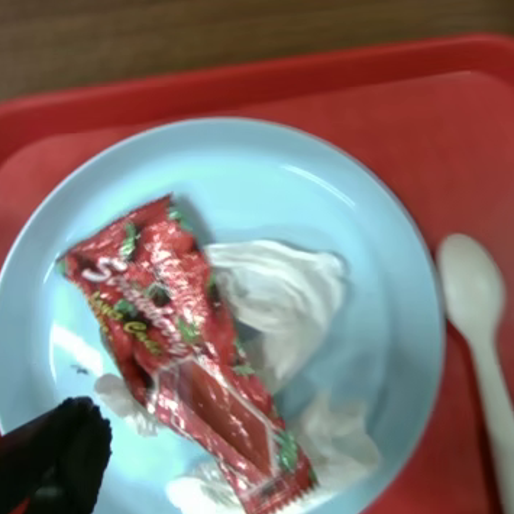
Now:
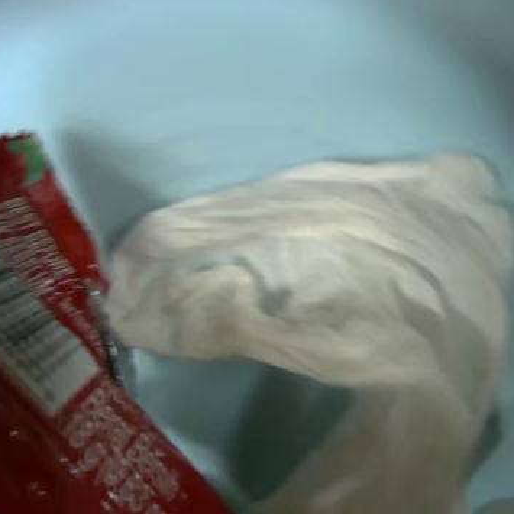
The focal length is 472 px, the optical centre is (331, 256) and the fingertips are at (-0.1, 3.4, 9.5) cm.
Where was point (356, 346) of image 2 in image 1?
[272, 318]
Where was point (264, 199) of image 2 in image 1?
[247, 252]
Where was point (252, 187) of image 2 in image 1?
[243, 245]
